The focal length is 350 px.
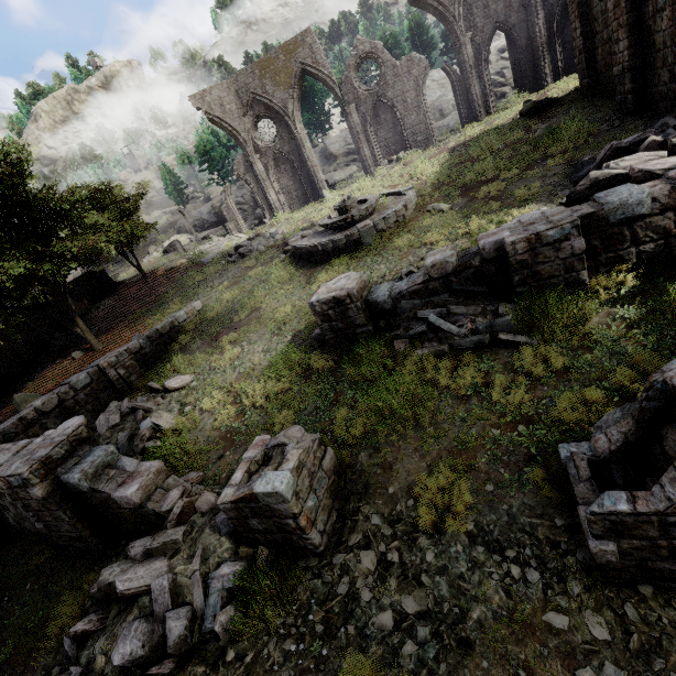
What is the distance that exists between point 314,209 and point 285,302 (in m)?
12.5

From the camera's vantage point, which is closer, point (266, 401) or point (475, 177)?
point (266, 401)

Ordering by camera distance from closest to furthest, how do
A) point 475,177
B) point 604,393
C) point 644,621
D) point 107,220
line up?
1. point 644,621
2. point 604,393
3. point 475,177
4. point 107,220

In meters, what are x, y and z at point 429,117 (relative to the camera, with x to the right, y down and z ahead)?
(6.22, -14.92, 23.60)

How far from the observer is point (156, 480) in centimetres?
690

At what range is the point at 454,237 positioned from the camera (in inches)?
451

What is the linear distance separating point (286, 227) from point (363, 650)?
22.8 meters

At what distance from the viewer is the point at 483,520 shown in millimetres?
4680

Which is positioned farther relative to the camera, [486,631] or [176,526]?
[176,526]

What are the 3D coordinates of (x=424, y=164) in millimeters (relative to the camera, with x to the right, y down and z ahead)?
(4666, -9359, 18860)

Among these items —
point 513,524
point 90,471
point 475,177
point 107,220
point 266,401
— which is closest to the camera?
point 513,524

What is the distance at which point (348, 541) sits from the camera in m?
5.18

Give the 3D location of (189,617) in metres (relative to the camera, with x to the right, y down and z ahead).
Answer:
(-2.03, 3.82, 4.89)

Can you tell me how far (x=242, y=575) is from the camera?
489 centimetres

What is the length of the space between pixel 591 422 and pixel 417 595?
11.1ft

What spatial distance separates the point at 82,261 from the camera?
17041 millimetres

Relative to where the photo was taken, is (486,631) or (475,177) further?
(475,177)

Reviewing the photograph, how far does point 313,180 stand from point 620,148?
21.0 metres

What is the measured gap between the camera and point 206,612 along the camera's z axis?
488 cm

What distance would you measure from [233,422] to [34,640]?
16.7 feet

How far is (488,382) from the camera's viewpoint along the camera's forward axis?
6.44m

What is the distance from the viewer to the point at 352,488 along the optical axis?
19.4 ft

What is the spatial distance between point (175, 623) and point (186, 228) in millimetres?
55824
